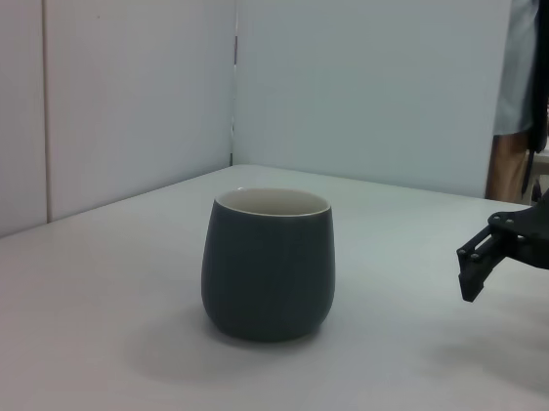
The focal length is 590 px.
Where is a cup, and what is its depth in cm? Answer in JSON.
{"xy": [268, 267], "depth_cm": 37.6}
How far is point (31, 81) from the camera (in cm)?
56.8
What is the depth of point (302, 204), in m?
0.431
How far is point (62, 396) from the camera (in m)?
0.322
